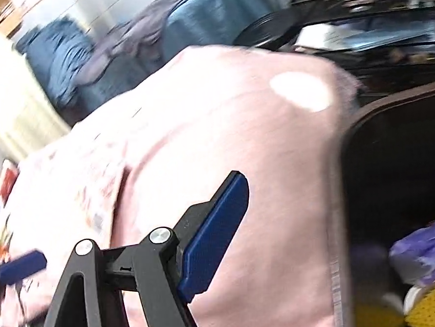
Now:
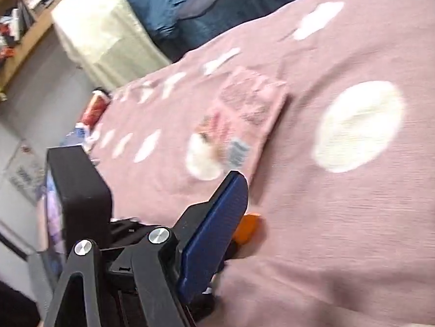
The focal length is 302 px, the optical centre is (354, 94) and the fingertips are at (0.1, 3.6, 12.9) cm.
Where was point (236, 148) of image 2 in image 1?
[96, 217]
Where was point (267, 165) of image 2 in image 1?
[119, 230]
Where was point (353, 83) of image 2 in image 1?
[165, 157]
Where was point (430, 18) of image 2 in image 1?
[232, 92]
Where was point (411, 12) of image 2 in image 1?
[219, 88]
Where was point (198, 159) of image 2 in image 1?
[77, 226]
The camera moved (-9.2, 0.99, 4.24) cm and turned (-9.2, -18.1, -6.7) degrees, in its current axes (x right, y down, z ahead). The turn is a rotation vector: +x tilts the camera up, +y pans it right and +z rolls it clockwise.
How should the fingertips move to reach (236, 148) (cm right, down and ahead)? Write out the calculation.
In image 1: (96, 217)
Lens distortion: too large to triangulate
Depth by eye ≈ 25.5 cm
Right of the camera ≈ -10.7 cm
Down from the camera ≈ 4.9 cm
From the fingertips = (right, down, depth) − fingertips = (-10.7, 4.9, 25.5) − (0.1, 3.6, 12.9) = (-10.8, 1.3, 12.6) cm
Is that point where the fingertips would close? no
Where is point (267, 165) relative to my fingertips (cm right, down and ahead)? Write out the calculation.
In image 1: (119, 230)
Lens distortion: too large to triangulate
Depth by eye ≈ 25.4 cm
Right of the camera ≈ -7.7 cm
Down from the camera ≈ 6.3 cm
From the fingertips = (right, down, depth) − fingertips = (-7.7, 6.3, 25.4) − (0.1, 3.6, 12.9) = (-7.8, 2.7, 12.5) cm
Is that point where the fingertips would close? no
